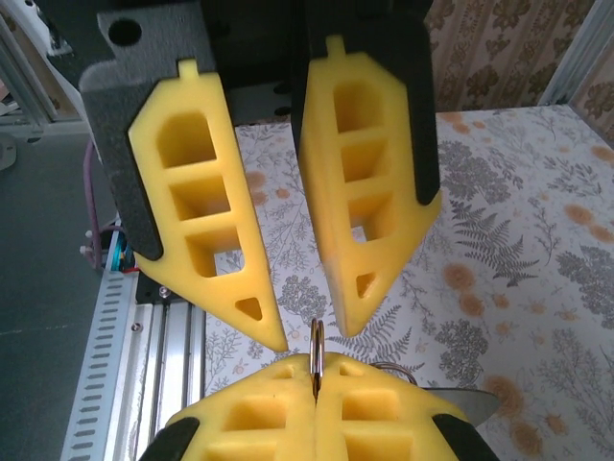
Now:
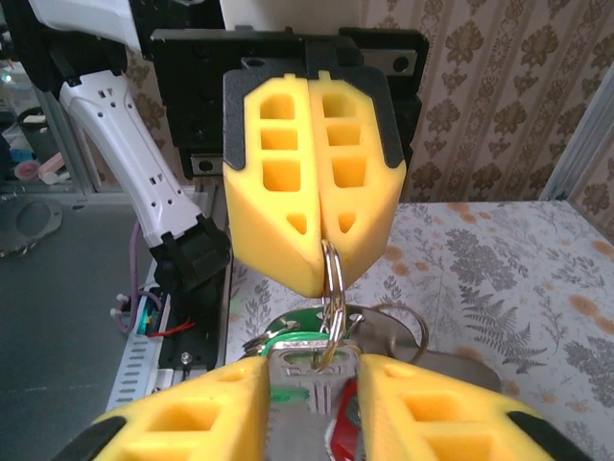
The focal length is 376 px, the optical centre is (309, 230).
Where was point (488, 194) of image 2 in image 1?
[483, 102]
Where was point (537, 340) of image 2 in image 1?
[530, 252]
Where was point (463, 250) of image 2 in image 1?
[455, 163]
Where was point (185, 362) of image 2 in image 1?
[164, 296]
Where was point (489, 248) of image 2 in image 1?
[483, 159]
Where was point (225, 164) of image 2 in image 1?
moved
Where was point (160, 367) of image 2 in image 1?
[138, 302]
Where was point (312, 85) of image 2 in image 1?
moved
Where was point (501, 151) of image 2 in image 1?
[499, 50]
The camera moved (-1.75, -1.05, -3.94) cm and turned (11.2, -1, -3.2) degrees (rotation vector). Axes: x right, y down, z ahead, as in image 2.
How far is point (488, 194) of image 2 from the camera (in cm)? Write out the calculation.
Same point in image 1: (483, 102)
Lens distortion: small
With the camera's turn undone = (483, 102) rotated by (-11.2, 1, 3.2) degrees = (488, 189)
Parallax in y = 189 - 194 = -5 px, too small to triangulate
Estimated depth ~ 87.0 cm
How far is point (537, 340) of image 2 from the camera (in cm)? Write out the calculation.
Same point in image 1: (530, 252)
Lens distortion: small
With the camera's turn undone = (530, 252) rotated by (-11.2, 1, 3.2) degrees = (543, 341)
Parallax in x = 543 - 537 = 6 px, too small to triangulate
Estimated depth ~ 52.7 cm
